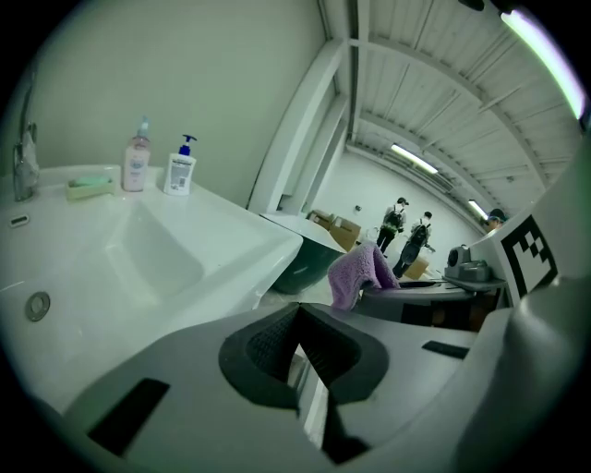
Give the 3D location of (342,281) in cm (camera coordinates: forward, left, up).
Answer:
(9.8, -3.3, -3.5)

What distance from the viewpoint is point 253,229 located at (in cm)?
30.0

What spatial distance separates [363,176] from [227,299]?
430.2 centimetres

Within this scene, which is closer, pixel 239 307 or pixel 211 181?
pixel 239 307

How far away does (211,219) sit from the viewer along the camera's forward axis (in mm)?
269

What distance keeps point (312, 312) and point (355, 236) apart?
2815 mm

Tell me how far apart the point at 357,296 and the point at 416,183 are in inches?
188.18

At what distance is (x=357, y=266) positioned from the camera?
9.1 centimetres

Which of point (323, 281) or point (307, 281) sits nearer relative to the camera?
point (307, 281)

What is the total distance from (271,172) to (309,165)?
107.1 centimetres

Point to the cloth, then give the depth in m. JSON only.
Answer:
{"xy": [359, 273], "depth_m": 0.086}

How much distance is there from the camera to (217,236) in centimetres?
22.8

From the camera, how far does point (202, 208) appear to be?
298mm

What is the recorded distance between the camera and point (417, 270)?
9.523 feet

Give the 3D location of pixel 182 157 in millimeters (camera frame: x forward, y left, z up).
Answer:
(273, 300, 202)

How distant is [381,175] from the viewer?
3.412 meters

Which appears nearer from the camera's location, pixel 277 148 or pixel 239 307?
pixel 239 307

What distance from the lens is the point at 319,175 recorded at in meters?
2.717
